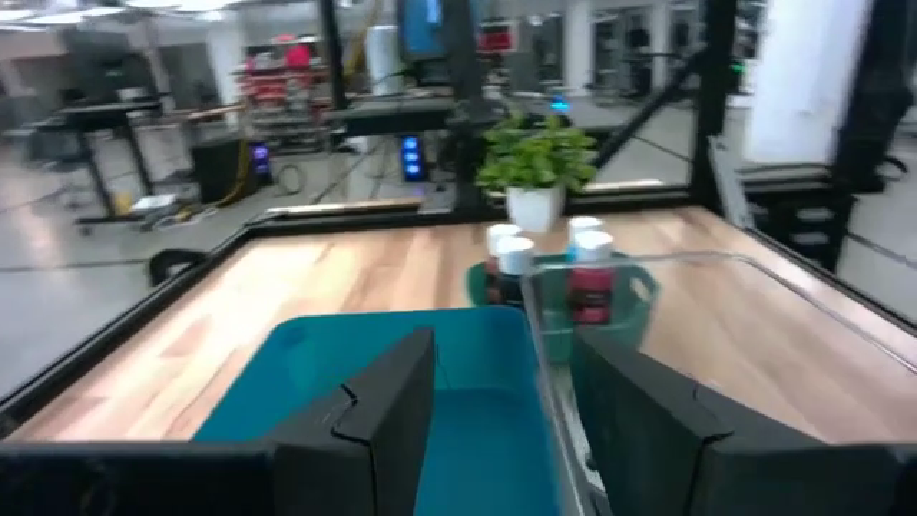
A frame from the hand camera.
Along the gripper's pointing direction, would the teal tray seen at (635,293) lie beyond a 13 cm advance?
Yes
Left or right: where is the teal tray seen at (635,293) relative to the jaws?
Right
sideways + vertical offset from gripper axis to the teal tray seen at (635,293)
12.1 cm right, then 8.8 cm down
